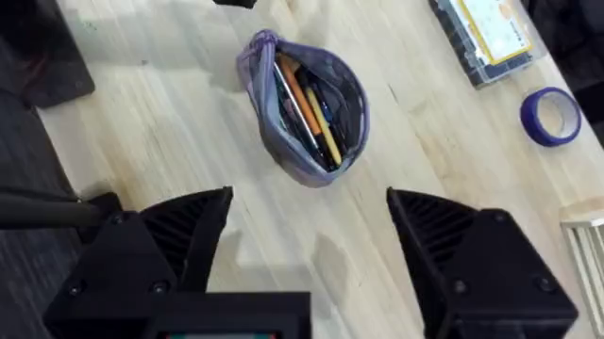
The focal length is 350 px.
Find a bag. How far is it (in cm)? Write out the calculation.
Location: (343, 92)
Endpoints: (286, 42), (336, 178)
Apparent span = √((336 - 286)² + (178 - 42)²) = 145 px
True span ≈ 17.7 cm
Distance = focal length × true span / apparent span = 350 × 17.7 / 145 = 42.7 cm
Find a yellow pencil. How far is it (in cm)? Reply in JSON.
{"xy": [313, 102], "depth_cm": 46.3}
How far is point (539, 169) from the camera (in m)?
0.56
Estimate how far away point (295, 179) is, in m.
0.47
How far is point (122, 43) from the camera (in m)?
0.46
